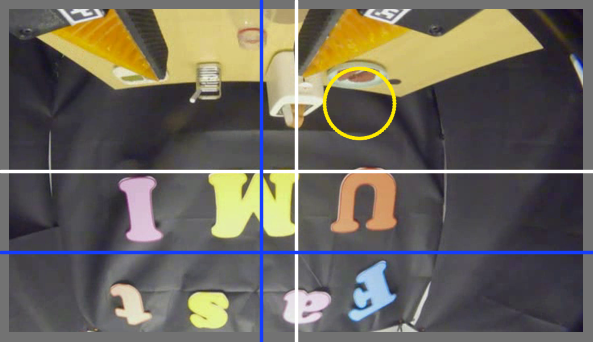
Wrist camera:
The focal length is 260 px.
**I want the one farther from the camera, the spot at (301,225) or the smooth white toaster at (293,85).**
the spot at (301,225)

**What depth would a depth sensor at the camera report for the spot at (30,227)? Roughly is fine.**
roughly 24 inches

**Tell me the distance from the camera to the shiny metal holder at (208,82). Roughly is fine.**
roughly 27 inches

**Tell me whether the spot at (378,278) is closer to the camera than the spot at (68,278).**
no

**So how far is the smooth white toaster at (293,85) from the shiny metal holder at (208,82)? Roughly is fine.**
roughly 10 inches

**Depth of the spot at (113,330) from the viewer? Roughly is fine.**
roughly 35 inches

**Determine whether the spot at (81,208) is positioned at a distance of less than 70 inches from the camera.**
yes

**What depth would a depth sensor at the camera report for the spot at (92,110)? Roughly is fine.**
roughly 31 inches

